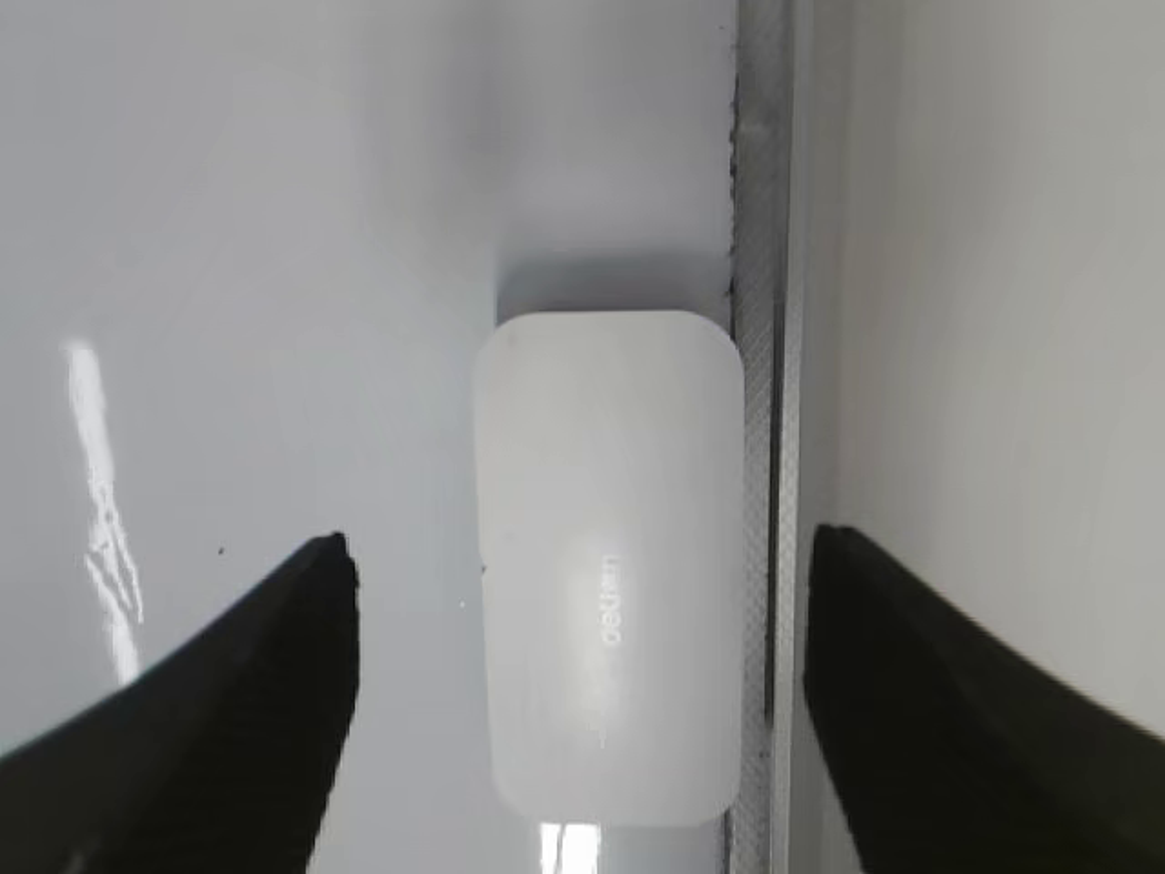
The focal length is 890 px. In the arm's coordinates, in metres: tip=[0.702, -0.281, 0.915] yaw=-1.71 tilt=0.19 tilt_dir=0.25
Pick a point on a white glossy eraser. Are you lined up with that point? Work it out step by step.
White glossy eraser: pixel (608, 426)
Spot straight below the gripper: (600, 396)
Offset right in the image ≈ 0.003 m
Offset up in the image ≈ -0.008 m
Image right, in the arm's axes = (cos(yaw), sin(yaw)) = (cos(-1.71), sin(-1.71)) = (-0.139, -0.990)
Image up, in the arm's axes = (-sin(yaw), cos(yaw)) = (0.990, -0.139)
Move = offset right × image right + offset up × image up = 0.003 × (-0.139, -0.990) + (-0.008) × (0.990, -0.139) = (-0.008, -0.002) m
Goal = tip + move = (0.702, -0.281) + (-0.008, -0.002) = (0.694, -0.283) m
Distance to move = √((-0.008)² + (-0.002)²) = 0.008 m
Lined up (within 0.02 m)? 0.008 < 0.02, so yes
